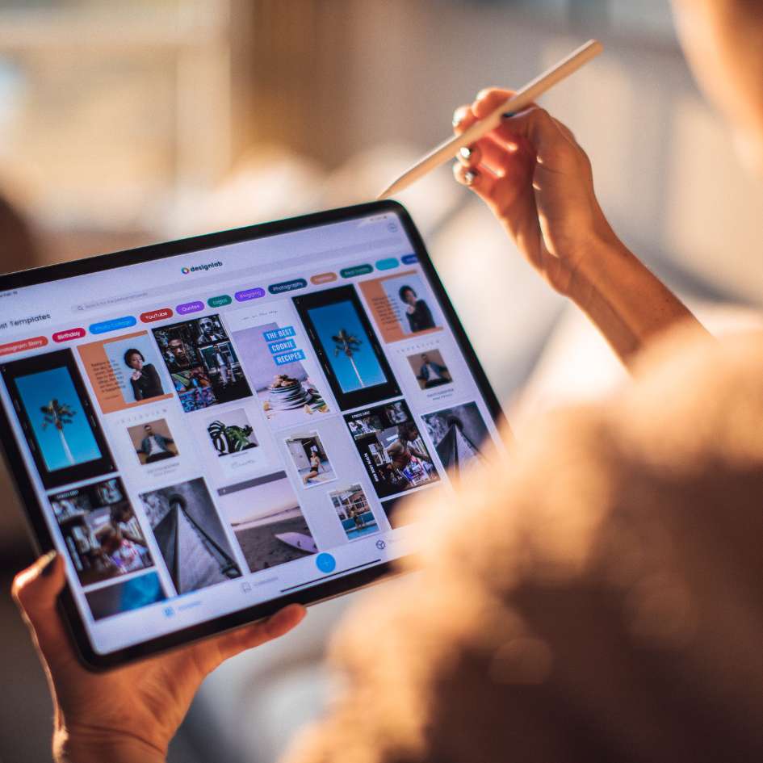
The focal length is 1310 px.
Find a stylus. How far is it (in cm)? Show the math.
Position in the image: (496, 115)
Edges: (378, 198), (599, 43)
Apparent size = sqrt((599 - 378)^2 + (198 - 43)^2) = 270 px
Physical size ≈ 16.2 cm
Depth = focal length * physical size / apparent size = 1310 * 16.2 / 270 = 78.6 cm
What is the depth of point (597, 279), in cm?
81.7
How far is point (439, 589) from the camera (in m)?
0.47
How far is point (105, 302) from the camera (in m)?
0.72
